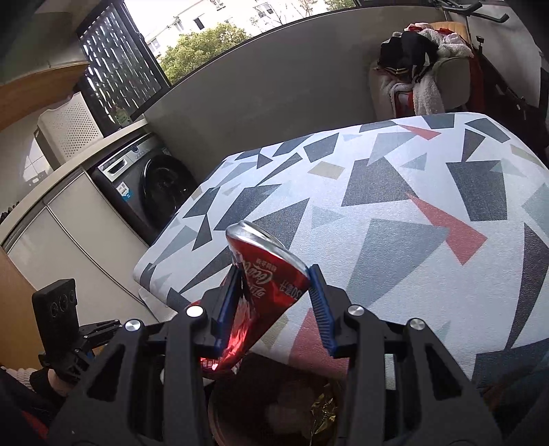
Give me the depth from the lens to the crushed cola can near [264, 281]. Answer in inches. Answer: 4.2 inches
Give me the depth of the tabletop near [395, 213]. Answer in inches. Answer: 9.7 inches
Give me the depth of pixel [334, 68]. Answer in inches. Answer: 37.8 inches
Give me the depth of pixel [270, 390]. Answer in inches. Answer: 14.9 inches
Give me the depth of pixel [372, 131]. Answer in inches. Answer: 18.0 inches
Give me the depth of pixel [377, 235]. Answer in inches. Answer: 9.3 inches
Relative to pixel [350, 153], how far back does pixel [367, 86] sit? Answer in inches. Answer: 23.5 inches
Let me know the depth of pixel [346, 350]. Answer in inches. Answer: 2.5 inches
